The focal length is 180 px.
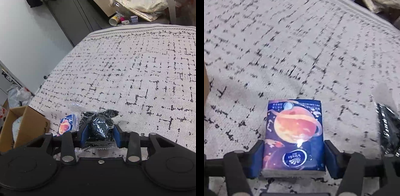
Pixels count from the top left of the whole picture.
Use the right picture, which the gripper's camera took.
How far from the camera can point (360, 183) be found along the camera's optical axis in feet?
0.22

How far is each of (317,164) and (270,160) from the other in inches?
1.44

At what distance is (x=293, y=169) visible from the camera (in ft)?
0.43

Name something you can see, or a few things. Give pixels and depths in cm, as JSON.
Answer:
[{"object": "patterned bed cover", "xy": [297, 35], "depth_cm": 31.3}, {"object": "blue tissue pack", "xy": [295, 128], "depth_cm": 15.1}]

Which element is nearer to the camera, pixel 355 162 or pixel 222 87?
pixel 355 162

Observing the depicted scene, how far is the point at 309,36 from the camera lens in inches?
12.76

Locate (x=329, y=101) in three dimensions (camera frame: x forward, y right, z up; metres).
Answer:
(0.237, 0.036, -0.004)

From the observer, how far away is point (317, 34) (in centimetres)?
33.9

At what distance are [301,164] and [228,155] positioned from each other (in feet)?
0.20

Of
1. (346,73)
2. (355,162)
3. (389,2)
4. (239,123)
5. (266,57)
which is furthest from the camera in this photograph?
(389,2)

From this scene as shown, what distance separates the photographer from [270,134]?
5.82 inches

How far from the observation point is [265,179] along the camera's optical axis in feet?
0.53

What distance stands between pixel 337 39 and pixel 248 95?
0.23 metres

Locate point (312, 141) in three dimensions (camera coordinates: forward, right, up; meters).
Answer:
(0.145, 0.008, -0.035)

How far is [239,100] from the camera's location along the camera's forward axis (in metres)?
0.21

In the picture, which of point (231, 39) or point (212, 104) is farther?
point (231, 39)

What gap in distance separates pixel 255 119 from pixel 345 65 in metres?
0.18

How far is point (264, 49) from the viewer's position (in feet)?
0.86
